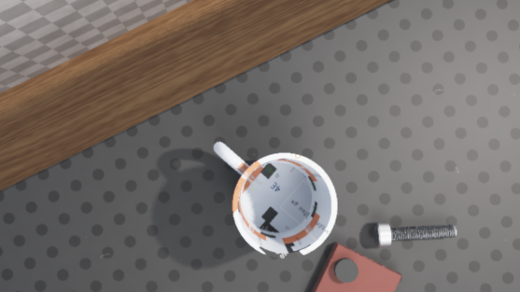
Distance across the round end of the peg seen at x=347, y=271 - 2.1cm
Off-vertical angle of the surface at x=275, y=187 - 90°
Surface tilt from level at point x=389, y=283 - 0°
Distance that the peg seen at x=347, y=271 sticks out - 0.8cm
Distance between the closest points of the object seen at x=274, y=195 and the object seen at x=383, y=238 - 5.5cm
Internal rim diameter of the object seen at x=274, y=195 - 7.4cm
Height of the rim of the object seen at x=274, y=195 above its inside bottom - 7.9cm
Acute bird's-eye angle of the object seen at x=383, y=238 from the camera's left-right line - 3°
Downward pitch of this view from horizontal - 87°
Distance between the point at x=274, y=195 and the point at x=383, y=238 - 10.3cm
